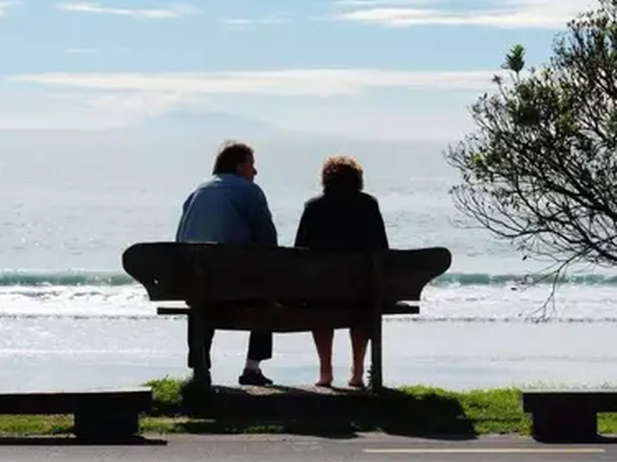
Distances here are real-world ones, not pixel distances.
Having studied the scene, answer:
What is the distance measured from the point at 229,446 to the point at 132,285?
113 ft

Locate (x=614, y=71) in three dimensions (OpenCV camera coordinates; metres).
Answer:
(2.69, -1.40, 16.03)

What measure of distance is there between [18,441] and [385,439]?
7.05ft

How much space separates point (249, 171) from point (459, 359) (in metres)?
11.2

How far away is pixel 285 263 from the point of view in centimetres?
1244

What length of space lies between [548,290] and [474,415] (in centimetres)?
3106

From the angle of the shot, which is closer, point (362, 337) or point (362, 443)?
point (362, 443)

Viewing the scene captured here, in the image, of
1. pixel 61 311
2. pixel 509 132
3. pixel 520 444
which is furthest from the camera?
pixel 61 311

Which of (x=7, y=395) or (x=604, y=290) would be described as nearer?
(x=7, y=395)

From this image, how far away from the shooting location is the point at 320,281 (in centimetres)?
1250

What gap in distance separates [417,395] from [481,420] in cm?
92

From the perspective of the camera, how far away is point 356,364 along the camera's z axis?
13.0 metres

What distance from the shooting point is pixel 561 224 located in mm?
16746

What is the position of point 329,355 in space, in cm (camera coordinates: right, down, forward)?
(15, 90, 1325)

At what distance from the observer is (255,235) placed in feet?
44.5

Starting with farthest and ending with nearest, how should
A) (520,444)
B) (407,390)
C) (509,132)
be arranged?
(509,132) → (407,390) → (520,444)

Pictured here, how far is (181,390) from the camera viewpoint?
471 inches

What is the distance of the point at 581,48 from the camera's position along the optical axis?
1616cm

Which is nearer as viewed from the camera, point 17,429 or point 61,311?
point 17,429

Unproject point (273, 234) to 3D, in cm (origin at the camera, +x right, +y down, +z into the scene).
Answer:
(-26, 2, 1360)

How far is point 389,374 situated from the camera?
21451 millimetres

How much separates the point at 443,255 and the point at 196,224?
206cm

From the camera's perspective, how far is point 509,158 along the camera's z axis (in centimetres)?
1634
